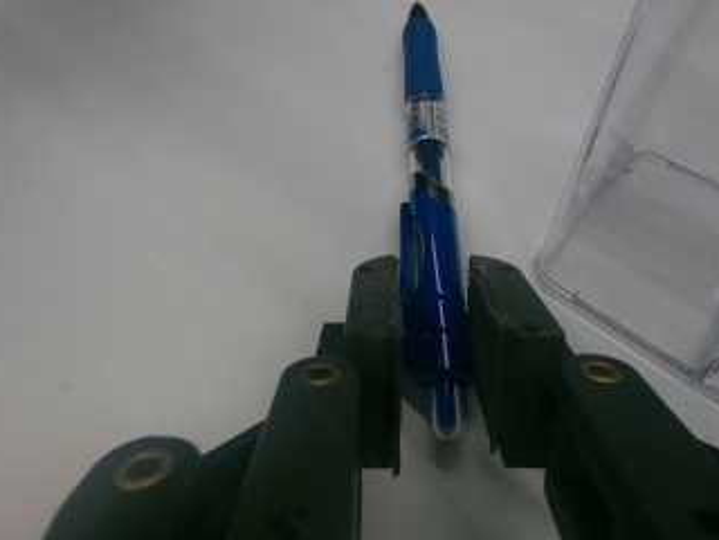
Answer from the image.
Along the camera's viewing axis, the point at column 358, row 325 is 7.4 cm out.
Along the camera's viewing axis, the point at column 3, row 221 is 13.9 cm out.
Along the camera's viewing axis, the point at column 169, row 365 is 11.3 cm out.
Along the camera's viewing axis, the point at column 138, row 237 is 13.3 cm out.
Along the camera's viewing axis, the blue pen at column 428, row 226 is 9.9 cm out.
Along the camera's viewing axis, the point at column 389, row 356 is 7.2 cm out.
